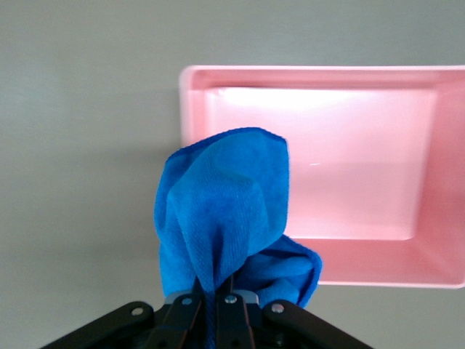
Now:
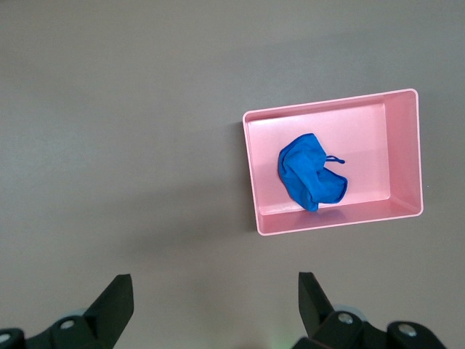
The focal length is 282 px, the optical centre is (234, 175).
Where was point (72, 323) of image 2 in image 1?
on the gripper
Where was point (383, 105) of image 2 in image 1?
[433, 92]
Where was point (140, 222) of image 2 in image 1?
[27, 220]
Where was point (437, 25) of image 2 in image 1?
out of view
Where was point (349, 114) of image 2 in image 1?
[372, 99]
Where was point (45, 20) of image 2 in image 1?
out of view
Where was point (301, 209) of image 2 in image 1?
hidden
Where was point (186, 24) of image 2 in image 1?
out of view
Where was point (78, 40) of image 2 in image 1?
out of view
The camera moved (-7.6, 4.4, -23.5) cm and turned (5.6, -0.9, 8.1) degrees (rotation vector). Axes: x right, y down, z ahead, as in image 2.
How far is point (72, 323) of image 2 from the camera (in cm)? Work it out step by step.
Match in image 1: it moves with the camera, so can't triangulate
Estimated depth ≈ 10.5 cm
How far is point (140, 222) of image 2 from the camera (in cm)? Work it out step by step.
Match in image 1: (27, 220)
Lens distortion: small
Corrected for the turn = (27, 220) rotated by (-5.6, 0.9, -8.1) degrees = (39, 277)
Parallax in x = 39 - 140 = -101 px
Pixels from centre = 39 - 234 = -195 px
Depth = (focal length · move right - pixels from centre · move ahead) / parallax = (282 · (-7.6) - (-195) · (-23.5)) / (-101) = (-2143.2 - 4582.5) / (-101) = -6725.7 / (-101) = 66.6 cm
